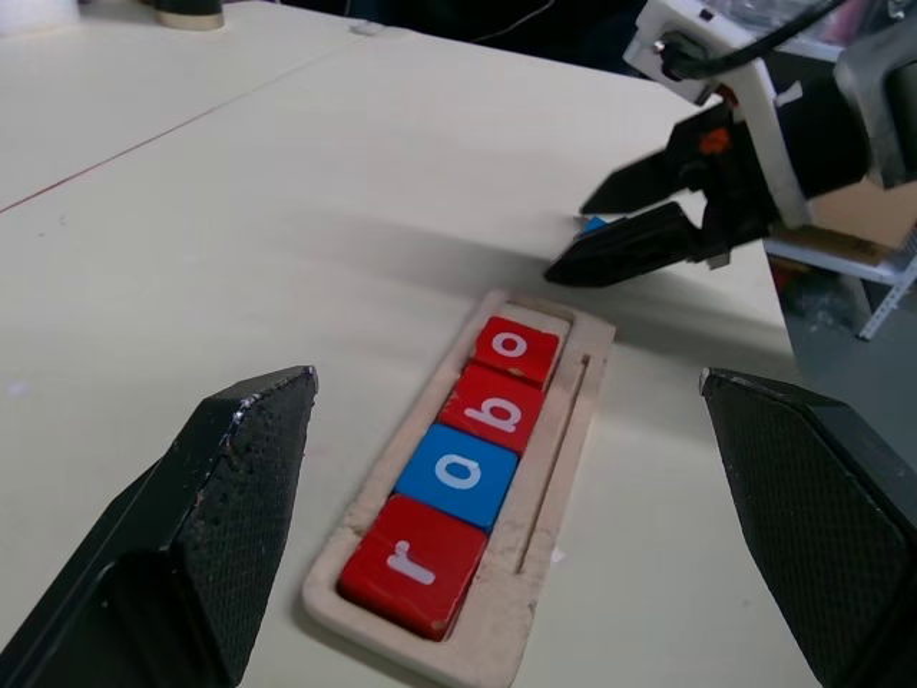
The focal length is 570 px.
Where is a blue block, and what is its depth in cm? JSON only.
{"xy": [460, 473], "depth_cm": 17.6}
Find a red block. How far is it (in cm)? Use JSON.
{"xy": [409, 572], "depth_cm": 14.8}
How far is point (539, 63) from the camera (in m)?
0.632
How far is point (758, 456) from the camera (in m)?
0.085
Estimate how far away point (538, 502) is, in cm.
17.7
